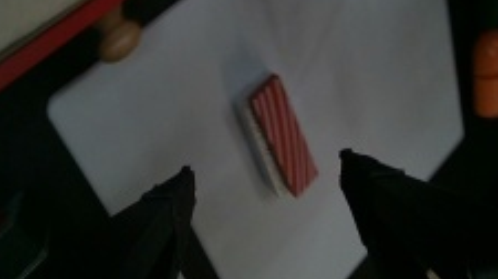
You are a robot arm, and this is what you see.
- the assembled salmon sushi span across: 3.6 centimetres
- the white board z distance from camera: 34.8 centimetres
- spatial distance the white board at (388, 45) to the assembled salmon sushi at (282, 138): 15.1 centimetres
